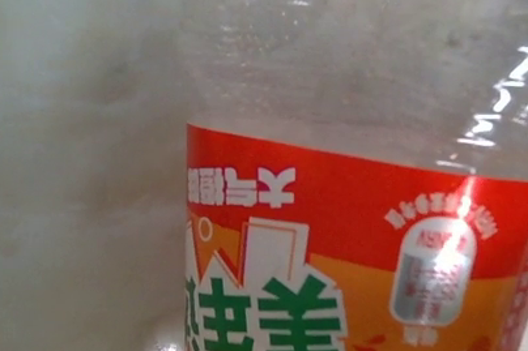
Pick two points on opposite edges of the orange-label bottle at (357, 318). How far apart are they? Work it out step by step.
Actual span ~ 4.7 cm
Endpoints: (186, 292), (518, 344)
Span in pixels = sqrt((518 - 186)**2 + (344 - 292)**2) = 336 px
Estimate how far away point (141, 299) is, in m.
0.11
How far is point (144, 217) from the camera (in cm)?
10.4
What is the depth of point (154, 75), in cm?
9.8
